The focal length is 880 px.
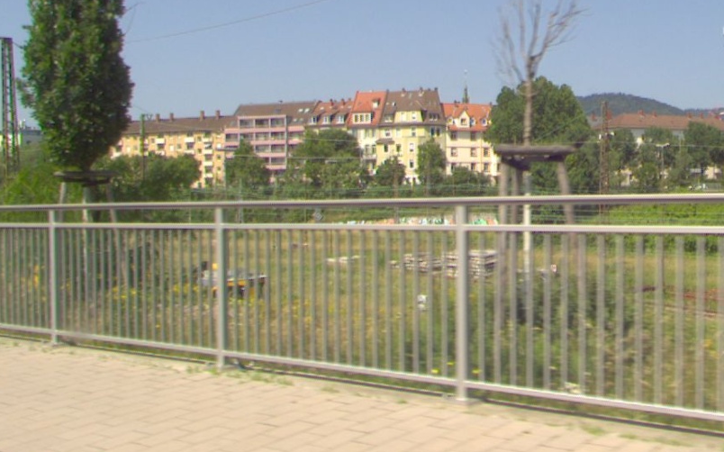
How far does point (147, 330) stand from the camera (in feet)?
32.2

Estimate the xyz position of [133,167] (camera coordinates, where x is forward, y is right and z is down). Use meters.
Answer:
(13.88, -3.26, -0.84)

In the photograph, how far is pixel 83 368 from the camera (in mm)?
7757

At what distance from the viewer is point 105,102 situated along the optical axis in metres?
12.2

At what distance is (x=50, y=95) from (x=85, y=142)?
680 mm

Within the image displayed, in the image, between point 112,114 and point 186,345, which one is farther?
point 112,114

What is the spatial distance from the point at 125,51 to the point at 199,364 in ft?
20.9

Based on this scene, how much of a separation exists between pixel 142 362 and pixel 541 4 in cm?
443

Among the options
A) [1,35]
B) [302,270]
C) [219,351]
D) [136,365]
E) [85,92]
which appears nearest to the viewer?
[302,270]

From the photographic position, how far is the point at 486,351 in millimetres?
6992

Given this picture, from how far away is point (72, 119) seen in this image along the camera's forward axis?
1205 centimetres

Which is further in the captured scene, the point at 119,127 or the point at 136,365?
the point at 119,127

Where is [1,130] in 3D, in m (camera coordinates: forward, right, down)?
(50.68, -18.48, -4.92)

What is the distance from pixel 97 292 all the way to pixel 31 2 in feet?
12.5

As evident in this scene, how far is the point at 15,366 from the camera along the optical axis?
26.5 ft

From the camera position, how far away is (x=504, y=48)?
24.5ft

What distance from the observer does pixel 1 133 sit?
50731 mm

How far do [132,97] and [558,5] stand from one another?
6856 millimetres

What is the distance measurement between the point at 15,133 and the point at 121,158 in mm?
41179

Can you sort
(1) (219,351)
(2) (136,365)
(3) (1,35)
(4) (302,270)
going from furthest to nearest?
(3) (1,35) → (1) (219,351) → (2) (136,365) → (4) (302,270)

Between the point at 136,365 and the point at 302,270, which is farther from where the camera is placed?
the point at 136,365

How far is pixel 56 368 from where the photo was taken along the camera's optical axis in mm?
7919

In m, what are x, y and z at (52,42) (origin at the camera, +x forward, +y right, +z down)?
(12.17, -3.85, -2.26)
